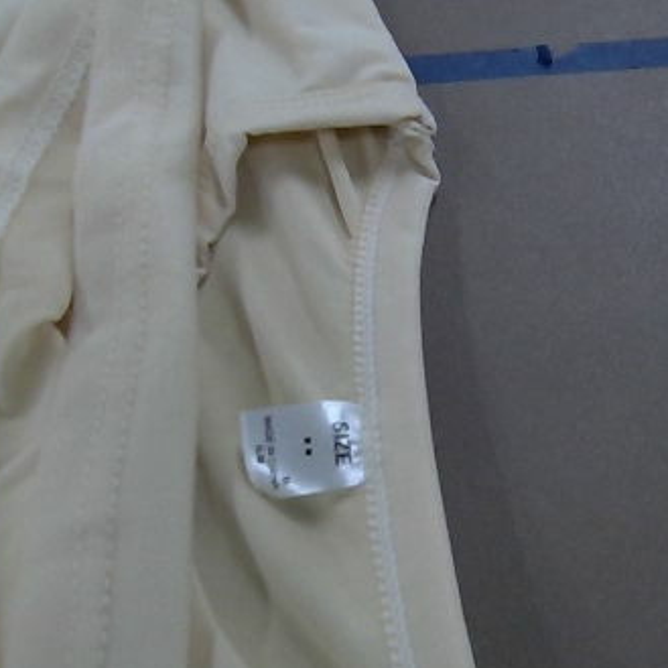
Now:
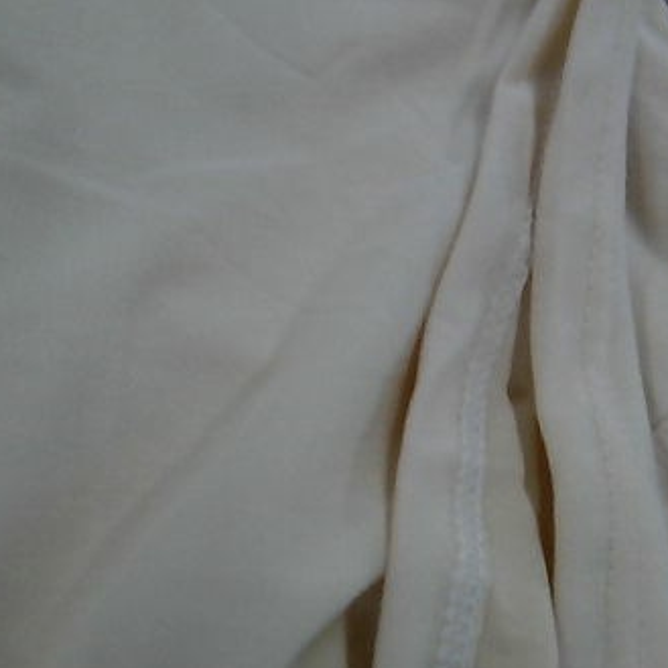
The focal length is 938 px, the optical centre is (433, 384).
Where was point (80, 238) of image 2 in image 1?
out of view
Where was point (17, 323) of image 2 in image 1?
out of view
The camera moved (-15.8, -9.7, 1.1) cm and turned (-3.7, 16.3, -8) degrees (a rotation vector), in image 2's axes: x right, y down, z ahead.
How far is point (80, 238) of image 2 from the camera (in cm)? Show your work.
In image 1: out of view, so can't triangulate
Depth: about 19.0 cm
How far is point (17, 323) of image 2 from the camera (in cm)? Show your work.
In image 1: out of view, so can't triangulate
Depth: about 18.1 cm
